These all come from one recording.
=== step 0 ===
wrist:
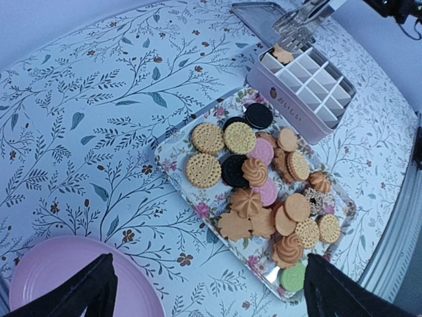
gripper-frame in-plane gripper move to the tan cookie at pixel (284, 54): Right by 13.4 cm, up by 9.6 cm.
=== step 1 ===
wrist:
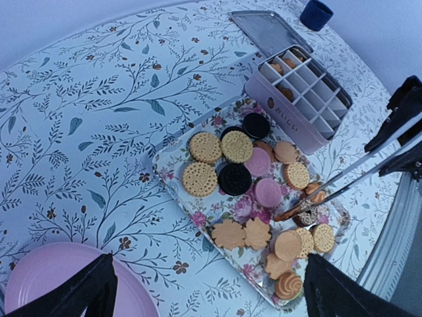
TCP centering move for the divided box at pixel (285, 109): Right by 12.3 cm, up by 0.5 cm.
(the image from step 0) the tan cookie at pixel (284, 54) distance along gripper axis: 34.8 cm.
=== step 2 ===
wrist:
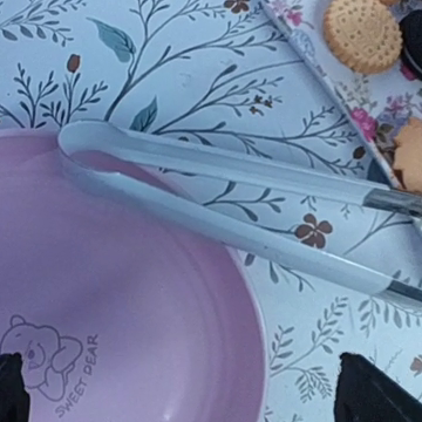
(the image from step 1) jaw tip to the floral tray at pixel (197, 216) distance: 19.5 cm.
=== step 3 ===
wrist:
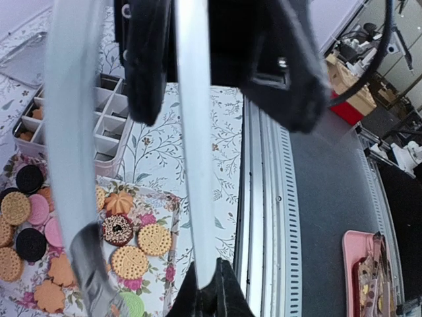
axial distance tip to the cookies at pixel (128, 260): 11.5 cm.
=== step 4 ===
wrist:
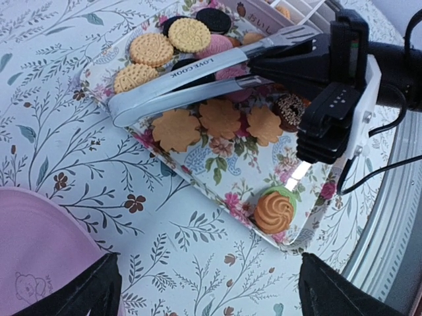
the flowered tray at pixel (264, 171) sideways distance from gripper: Right by 5.6 cm.
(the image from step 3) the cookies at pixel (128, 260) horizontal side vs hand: Left.
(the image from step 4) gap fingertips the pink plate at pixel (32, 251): 17.7 cm.
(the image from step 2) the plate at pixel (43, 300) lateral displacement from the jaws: Left by 6.1 cm.
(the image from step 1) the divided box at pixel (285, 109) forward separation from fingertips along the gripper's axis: 28.7 cm.
